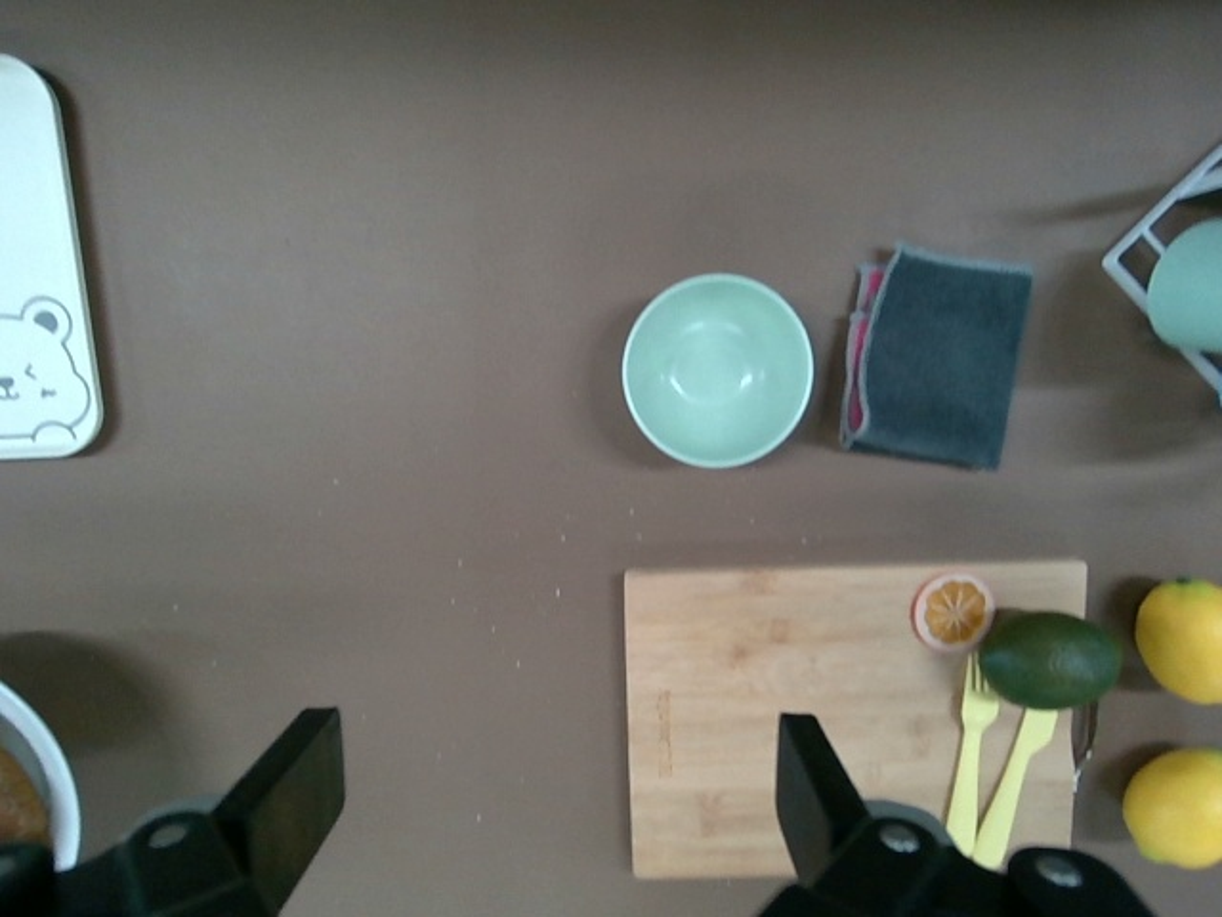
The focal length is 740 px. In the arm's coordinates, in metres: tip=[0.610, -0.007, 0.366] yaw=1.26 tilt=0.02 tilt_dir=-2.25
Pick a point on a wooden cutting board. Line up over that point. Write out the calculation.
Wooden cutting board: pixel (852, 715)
Spot straight below the gripper: (607, 489)
Error right in the image ≈ 0.176 m
Error up in the image ≈ -0.166 m
Image right, in the arm's axes = (cos(yaw), sin(yaw)) = (cos(1.26), sin(1.26)) = (0.306, 0.952)
Image up, in the arm's axes = (-sin(yaw), cos(yaw)) = (-0.952, 0.306)
Move = error right × image right + error up × image up = 0.176 × (0.306, 0.952) + (-0.166) × (-0.952, 0.306) = (0.212, 0.117) m
New position = tip + move = (0.610, -0.007) + (0.212, 0.117) = (0.822, 0.110) m
Length of the move = √(0.212² + 0.117²) = 0.242 m
Lined up already (within 0.02 m)? 0.242 ≥ 0.02, so no
